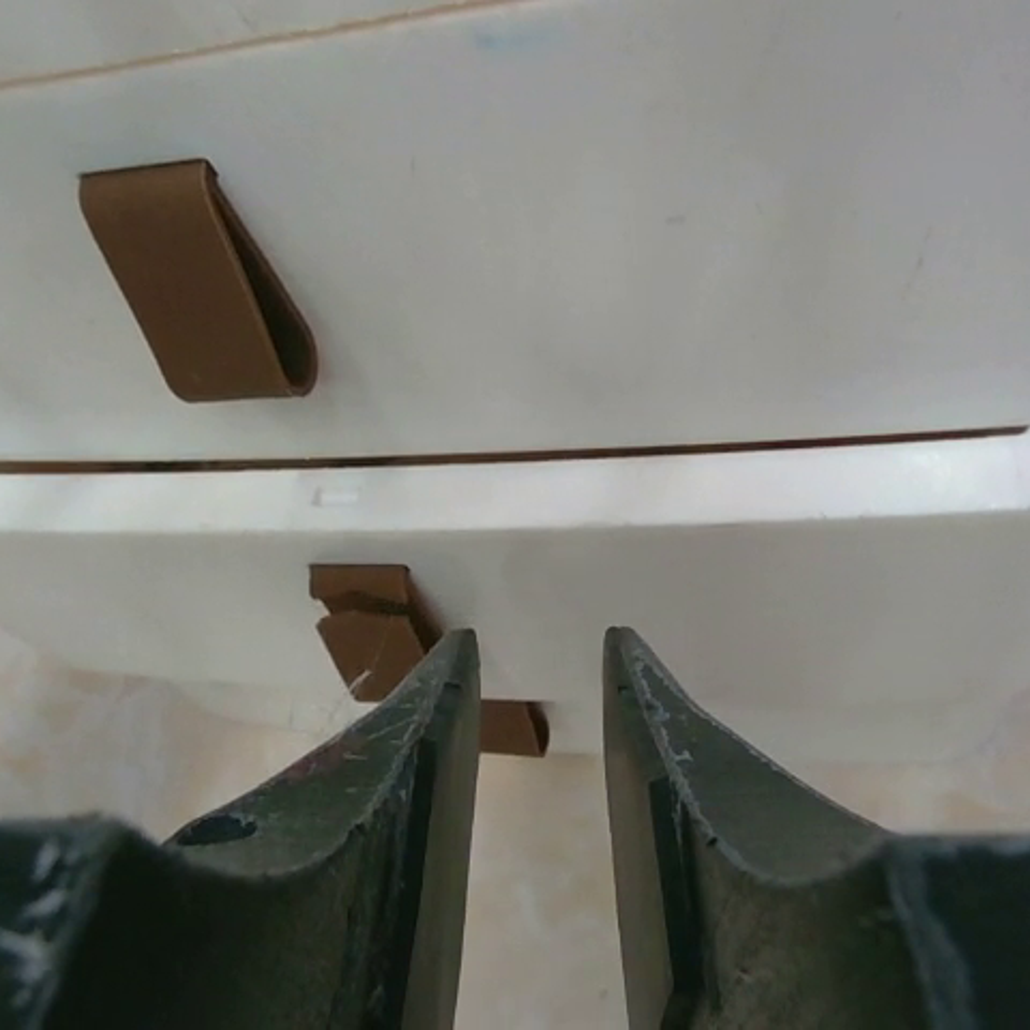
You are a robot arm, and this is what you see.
### Give me a length estimate for the brown tab handle at [222, 322].
Somewhere around 1.5 inches.

